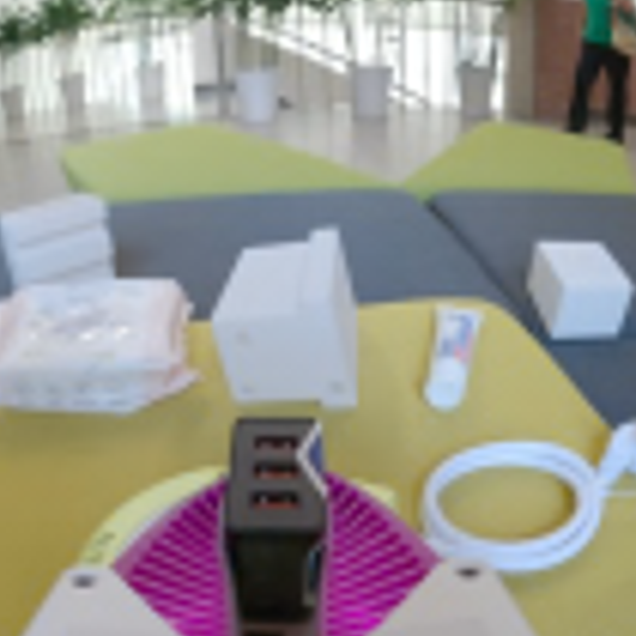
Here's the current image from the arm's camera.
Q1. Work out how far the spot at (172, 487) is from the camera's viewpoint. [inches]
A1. 8.6 in

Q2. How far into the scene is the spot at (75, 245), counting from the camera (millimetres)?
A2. 483 mm

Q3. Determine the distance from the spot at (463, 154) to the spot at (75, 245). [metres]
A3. 0.944 m

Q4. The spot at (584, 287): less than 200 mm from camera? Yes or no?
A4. No

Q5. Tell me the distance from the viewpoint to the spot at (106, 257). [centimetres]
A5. 50.4 cm

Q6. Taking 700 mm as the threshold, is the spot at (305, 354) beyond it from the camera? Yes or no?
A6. No

